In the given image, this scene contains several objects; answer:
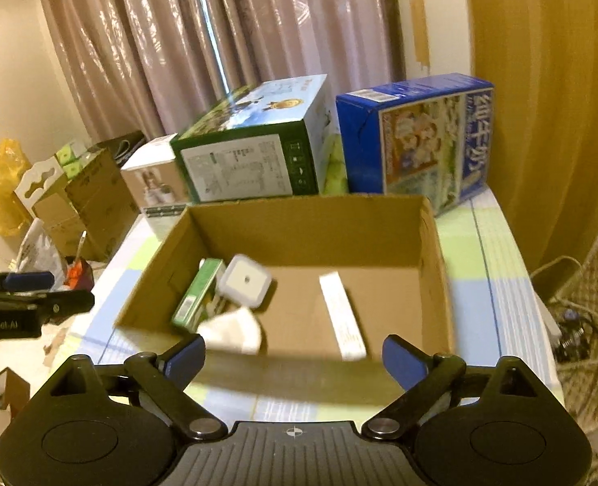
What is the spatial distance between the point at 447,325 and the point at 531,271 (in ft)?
2.496

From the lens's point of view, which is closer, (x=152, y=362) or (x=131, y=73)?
(x=152, y=362)

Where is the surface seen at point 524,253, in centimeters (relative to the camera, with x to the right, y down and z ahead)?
(62.0, 1.7, 67.1)

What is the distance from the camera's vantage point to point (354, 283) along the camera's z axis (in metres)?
0.424

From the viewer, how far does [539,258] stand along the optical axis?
0.671 metres

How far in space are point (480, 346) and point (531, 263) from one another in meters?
0.582

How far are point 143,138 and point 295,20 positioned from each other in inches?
38.15

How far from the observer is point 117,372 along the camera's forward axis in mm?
72

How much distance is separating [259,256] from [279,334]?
0.129 meters

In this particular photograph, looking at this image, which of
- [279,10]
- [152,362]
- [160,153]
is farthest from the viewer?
[279,10]

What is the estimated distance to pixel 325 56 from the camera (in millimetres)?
1115

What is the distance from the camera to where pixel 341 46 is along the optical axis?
1115 mm

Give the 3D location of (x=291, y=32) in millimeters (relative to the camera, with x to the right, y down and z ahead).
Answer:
(-26, -882, 1050)

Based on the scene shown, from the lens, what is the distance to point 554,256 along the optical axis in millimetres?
652

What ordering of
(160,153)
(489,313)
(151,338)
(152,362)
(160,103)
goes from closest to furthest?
(152,362) < (151,338) < (489,313) < (160,153) < (160,103)

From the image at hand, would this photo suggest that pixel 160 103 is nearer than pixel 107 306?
No

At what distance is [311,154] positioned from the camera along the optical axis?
14.68 inches

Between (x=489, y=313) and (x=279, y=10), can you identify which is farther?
(x=279, y=10)

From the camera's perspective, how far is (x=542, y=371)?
0.261 metres

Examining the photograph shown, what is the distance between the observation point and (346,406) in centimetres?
29.9

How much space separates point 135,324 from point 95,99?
1.769 meters

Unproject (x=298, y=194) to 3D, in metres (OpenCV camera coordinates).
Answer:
(0.000, -0.066, 0.414)

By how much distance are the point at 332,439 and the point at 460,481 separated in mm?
27
